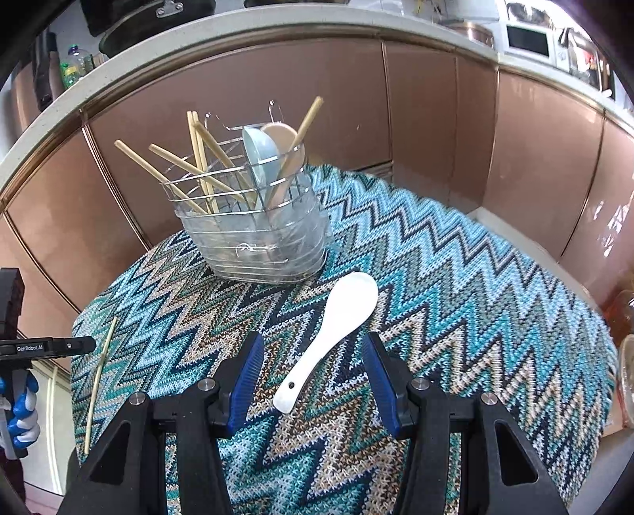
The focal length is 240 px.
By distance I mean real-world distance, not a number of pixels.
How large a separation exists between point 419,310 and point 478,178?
89.5cm

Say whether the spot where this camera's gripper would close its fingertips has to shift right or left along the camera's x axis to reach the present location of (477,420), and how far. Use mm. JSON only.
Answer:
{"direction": "right", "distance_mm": 53}

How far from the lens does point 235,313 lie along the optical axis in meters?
0.23

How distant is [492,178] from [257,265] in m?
1.05

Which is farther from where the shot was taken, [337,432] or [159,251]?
[159,251]

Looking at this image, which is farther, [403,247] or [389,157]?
[389,157]

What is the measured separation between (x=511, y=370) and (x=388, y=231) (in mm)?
205

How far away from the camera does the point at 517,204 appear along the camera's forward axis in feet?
2.30

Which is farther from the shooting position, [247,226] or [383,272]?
[383,272]

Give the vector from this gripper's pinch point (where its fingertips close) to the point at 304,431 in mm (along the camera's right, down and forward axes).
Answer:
(-8, 73, 18)

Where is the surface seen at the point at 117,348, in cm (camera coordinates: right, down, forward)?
(-23.8, 8.9, 21.6)

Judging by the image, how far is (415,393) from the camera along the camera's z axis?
0.07 meters

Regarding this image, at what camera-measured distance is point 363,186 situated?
350 millimetres

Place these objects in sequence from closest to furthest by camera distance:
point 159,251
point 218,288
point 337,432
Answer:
point 337,432
point 218,288
point 159,251

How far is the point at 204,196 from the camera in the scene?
0.18 meters

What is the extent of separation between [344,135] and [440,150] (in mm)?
350

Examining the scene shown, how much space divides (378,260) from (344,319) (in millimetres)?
83

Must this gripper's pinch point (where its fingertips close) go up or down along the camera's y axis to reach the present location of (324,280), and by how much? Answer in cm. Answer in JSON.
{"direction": "up", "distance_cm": 3.1}

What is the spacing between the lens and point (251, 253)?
218mm

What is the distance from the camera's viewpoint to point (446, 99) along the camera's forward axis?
0.46 meters

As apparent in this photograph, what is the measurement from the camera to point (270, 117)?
0.35m

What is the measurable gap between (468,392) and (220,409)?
170 mm

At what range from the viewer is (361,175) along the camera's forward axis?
377mm

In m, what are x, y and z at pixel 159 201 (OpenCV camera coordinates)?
(-0.265, -0.128, 0.345)

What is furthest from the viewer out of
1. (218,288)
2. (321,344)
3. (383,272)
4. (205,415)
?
(218,288)

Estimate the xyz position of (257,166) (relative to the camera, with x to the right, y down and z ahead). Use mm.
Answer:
(-38, -75, 153)

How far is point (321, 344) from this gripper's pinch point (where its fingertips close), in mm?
60
